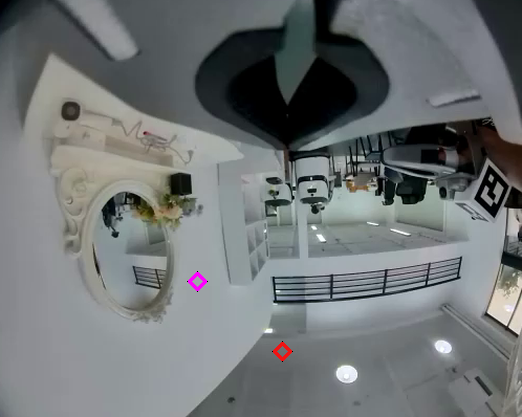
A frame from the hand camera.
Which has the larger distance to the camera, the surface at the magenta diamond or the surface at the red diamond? The surface at the red diamond.
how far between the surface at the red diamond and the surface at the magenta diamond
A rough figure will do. 4.3 meters.
